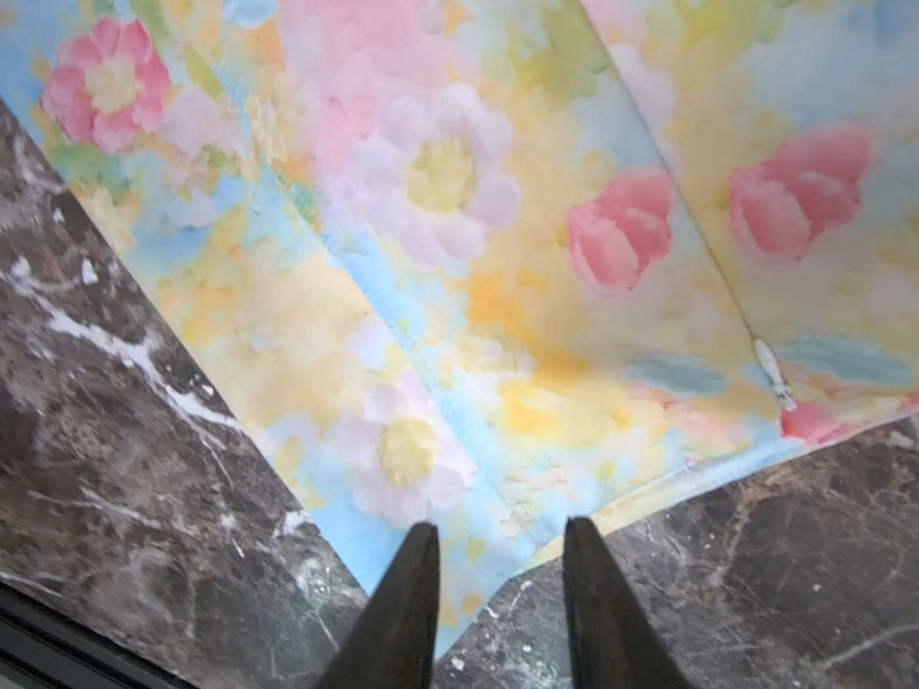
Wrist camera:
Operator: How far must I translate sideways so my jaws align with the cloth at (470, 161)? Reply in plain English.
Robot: Around 0.3 inches left.
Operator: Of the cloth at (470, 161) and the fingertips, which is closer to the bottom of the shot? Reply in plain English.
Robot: The fingertips are nearer the bottom of the shot than the cloth at (470, 161).
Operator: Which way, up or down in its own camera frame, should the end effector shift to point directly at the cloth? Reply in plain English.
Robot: Go up.
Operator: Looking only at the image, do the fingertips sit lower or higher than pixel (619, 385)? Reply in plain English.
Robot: The fingertips are lower in the image.
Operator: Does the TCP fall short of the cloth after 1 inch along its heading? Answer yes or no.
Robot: yes
